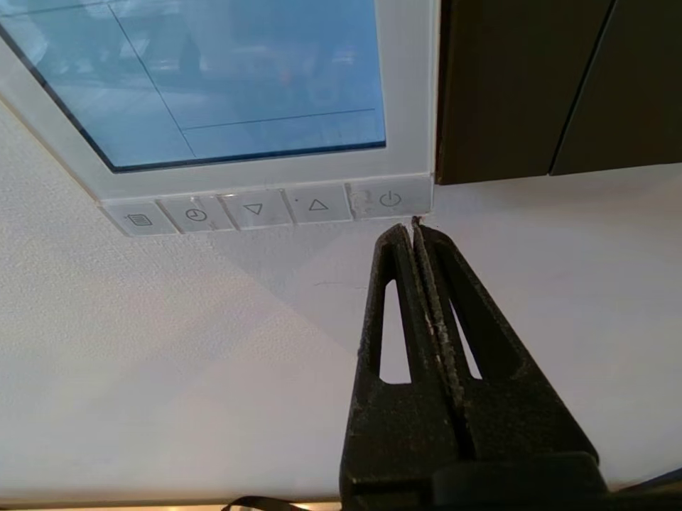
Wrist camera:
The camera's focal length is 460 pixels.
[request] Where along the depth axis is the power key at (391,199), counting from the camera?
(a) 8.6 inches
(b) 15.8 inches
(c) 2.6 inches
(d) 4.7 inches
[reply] (d)
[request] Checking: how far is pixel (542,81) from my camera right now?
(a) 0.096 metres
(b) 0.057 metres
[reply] (a)
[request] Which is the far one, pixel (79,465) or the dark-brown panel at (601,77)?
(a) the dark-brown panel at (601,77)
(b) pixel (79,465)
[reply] (b)
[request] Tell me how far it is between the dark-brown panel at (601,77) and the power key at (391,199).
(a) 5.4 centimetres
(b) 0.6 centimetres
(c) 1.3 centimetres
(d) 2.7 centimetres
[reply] (a)
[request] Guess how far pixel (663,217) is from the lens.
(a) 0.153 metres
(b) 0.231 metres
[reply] (a)
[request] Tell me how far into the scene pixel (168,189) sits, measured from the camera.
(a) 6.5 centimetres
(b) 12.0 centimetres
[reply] (b)
